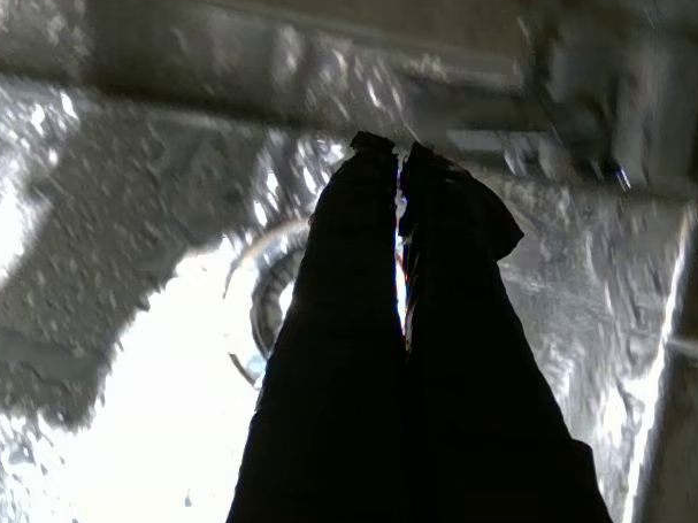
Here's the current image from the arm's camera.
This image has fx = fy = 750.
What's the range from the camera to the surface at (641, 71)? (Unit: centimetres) ~16.5 centimetres
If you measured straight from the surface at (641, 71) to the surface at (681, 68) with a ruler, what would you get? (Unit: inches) ~0.3 inches
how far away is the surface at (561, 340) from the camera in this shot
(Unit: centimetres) ~48.5 centimetres
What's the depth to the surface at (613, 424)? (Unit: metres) ~0.497 metres
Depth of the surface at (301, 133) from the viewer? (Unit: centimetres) ~42.9 centimetres
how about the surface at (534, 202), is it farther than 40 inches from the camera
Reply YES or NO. NO
